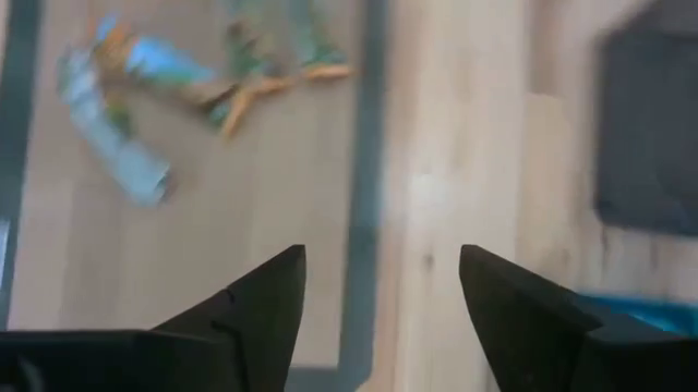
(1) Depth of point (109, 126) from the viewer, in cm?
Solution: 24.7cm
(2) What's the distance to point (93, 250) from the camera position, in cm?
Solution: 26.4cm
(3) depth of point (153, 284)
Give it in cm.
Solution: 26.7cm
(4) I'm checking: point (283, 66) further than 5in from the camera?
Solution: Yes
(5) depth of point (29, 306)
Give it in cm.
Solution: 25.8cm
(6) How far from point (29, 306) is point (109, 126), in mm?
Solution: 147mm
